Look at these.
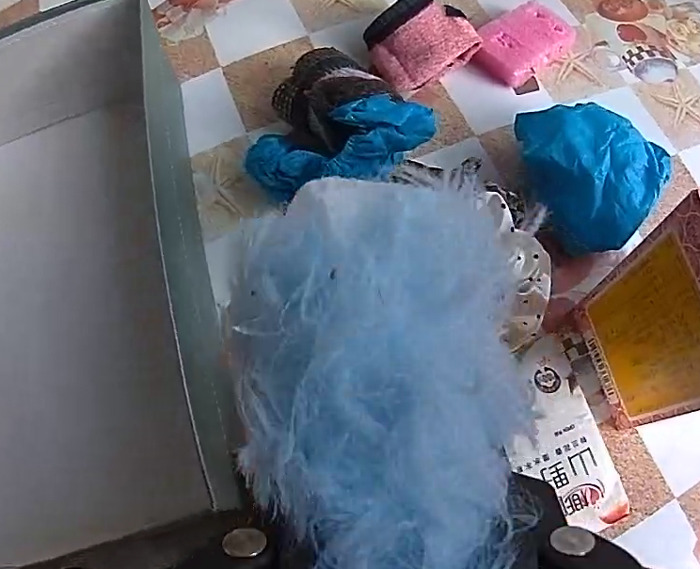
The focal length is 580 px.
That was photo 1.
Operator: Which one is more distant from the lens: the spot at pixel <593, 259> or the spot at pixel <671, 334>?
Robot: spot at pixel <593, 259>
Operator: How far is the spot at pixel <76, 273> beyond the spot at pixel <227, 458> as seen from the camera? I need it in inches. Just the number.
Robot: 3.8
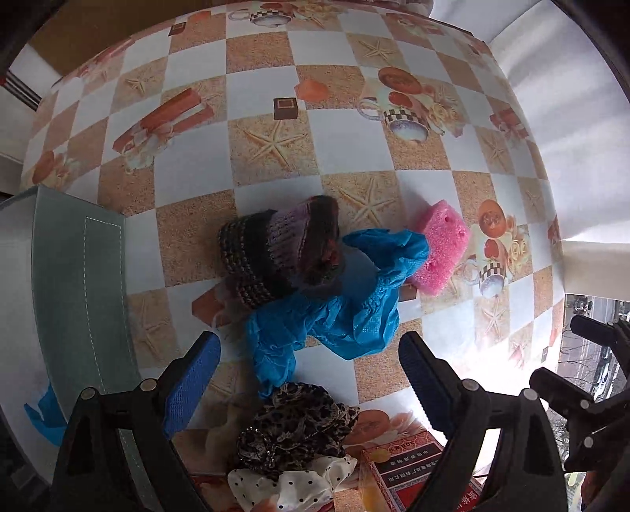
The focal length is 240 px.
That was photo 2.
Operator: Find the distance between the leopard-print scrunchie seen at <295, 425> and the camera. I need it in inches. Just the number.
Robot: 5.3
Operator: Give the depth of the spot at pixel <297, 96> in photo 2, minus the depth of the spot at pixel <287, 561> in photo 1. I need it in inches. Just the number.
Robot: 3.7
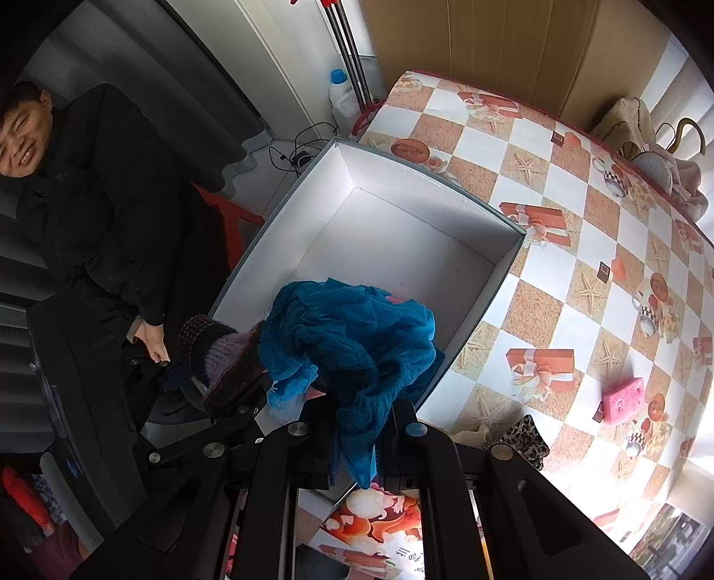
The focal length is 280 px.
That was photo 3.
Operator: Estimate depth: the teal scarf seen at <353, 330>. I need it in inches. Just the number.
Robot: 4.1
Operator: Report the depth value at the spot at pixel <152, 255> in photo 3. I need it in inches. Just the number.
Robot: 16.6
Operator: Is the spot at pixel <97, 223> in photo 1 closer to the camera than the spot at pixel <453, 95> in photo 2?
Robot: No
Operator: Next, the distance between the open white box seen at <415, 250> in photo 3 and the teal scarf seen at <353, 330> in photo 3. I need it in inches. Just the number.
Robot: 8.7
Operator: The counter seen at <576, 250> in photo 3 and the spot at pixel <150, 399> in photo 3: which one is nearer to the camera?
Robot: spot at pixel <150, 399> in photo 3
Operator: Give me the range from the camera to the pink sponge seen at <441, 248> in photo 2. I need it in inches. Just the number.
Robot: 6.6
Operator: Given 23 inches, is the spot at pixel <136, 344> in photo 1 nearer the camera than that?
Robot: Yes
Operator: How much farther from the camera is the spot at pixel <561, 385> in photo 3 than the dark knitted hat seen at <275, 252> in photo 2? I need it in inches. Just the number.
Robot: 4.6
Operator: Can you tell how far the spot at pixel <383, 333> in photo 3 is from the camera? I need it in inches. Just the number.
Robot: 4.2
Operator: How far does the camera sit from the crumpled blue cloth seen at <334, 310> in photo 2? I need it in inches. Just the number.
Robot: 5.1
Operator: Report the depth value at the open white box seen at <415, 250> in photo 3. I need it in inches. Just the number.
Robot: 12.0
